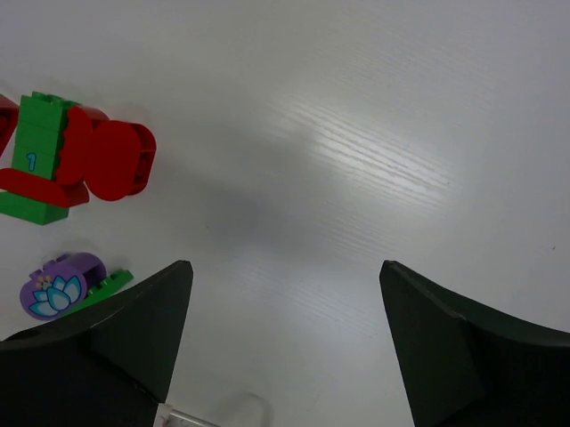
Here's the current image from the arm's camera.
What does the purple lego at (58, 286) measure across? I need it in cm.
Maybe 4.2 cm.
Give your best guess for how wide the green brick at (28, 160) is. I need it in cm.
That'd be about 1.8 cm.
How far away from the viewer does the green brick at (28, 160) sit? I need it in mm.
The depth is 267 mm.
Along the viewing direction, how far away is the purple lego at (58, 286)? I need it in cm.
The depth is 29.0 cm.
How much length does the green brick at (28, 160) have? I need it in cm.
Maybe 3.3 cm.
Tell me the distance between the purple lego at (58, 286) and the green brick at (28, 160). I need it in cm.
They're about 10.5 cm apart.
